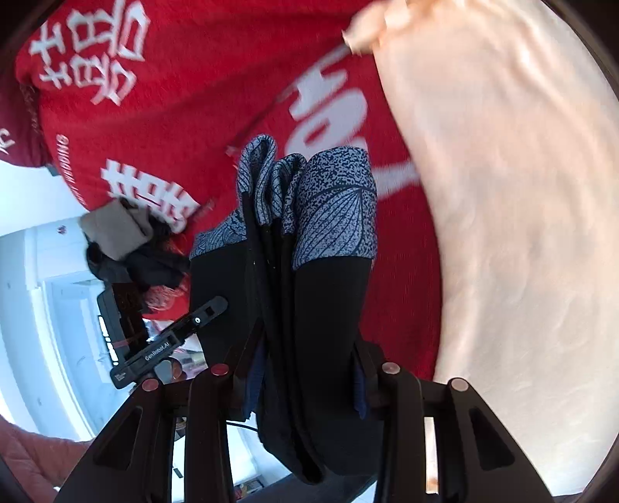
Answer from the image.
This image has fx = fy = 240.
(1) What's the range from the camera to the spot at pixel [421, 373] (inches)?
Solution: Looks like 5.8 inches.
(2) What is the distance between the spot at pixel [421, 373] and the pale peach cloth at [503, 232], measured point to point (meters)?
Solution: About 0.115 meters, straight-line.
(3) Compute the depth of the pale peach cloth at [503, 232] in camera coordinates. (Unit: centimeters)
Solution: Close to 9.8 centimeters.
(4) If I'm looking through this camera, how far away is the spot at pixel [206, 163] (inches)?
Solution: It's roughly 17.1 inches from the lens.
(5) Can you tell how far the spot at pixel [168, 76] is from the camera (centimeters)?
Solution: 20.1 centimeters.
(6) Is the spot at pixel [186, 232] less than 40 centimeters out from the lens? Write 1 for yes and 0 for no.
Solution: 0
